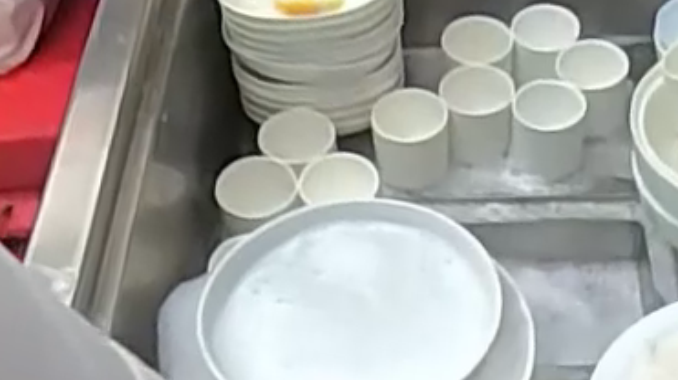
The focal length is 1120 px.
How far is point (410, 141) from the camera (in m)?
0.958
